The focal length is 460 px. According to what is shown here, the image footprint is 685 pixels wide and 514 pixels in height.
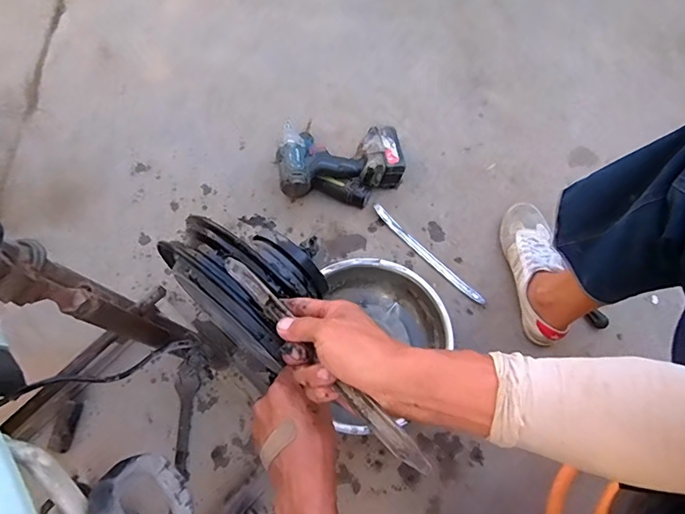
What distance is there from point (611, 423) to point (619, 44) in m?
1.044

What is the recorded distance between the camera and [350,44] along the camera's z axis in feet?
3.388

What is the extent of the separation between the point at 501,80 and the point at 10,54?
3.564ft

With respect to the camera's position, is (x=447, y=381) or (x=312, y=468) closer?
(x=447, y=381)

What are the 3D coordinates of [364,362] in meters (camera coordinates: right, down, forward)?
(0.018, 0.083, 0.357)

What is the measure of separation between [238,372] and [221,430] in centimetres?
10.0

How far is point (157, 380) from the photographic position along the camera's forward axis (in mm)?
797

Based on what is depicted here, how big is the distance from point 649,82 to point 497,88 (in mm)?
364

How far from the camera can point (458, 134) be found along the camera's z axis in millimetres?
959

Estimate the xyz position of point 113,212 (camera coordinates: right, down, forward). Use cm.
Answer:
(-44.1, -8.7, 91.9)

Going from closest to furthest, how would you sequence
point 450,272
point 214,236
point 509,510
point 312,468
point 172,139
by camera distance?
point 312,468 → point 214,236 → point 509,510 → point 450,272 → point 172,139

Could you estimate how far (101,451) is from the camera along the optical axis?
2.474ft

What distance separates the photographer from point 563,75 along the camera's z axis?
3.305 feet

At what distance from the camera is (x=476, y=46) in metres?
1.016

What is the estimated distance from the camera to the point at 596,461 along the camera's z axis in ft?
1.058

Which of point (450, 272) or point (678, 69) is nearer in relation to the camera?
point (450, 272)

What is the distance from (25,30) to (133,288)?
68.9 centimetres

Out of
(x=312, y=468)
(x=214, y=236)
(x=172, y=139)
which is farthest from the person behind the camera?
(x=172, y=139)

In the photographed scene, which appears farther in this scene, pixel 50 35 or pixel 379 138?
pixel 50 35

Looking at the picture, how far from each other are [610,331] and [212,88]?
36.97 inches

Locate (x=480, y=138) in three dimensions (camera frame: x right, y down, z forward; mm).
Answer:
(294, -253, 949)

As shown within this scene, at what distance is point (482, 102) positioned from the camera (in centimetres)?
97.8

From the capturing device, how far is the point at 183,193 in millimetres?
933
